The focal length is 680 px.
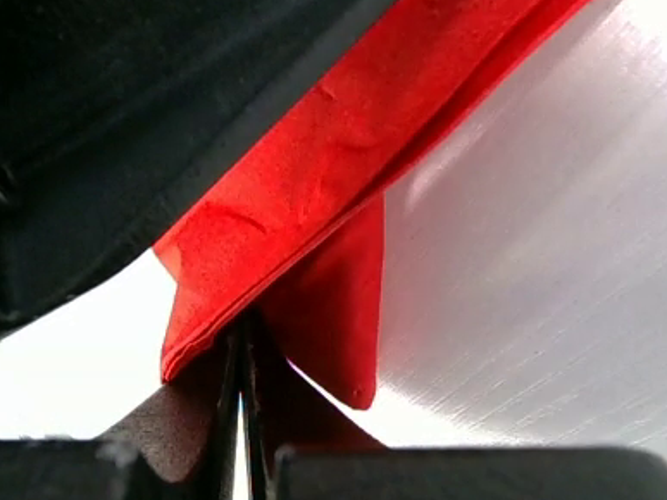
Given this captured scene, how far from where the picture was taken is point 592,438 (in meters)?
0.113

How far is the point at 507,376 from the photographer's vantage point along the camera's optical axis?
4.66 inches

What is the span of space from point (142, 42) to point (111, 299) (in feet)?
0.449

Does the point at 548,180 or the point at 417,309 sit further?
the point at 417,309

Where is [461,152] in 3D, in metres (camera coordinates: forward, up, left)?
(0.108, 0.015, -0.020)

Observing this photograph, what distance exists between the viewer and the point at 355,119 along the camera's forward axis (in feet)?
0.313

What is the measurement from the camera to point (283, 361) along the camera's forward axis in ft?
0.363

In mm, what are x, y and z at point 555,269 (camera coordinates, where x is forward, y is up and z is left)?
(107, -3, -33)

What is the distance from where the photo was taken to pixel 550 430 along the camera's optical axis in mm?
117

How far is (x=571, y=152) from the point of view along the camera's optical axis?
9.9 cm

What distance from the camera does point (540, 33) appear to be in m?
0.082

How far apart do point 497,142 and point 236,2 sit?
0.058 m

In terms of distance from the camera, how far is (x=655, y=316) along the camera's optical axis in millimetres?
101

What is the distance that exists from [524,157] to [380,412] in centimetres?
6.1

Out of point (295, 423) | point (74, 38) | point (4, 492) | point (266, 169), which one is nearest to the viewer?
point (4, 492)

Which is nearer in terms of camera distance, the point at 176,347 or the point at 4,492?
the point at 4,492

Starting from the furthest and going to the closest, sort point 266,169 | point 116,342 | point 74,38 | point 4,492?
1. point 116,342
2. point 266,169
3. point 74,38
4. point 4,492

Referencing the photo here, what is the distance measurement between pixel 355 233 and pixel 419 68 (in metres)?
0.033

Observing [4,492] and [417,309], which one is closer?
[4,492]

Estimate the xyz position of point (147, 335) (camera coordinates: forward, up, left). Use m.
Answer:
(0.176, -0.023, 0.050)

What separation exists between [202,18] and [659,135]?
6.4 cm

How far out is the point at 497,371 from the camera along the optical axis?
4.69 inches
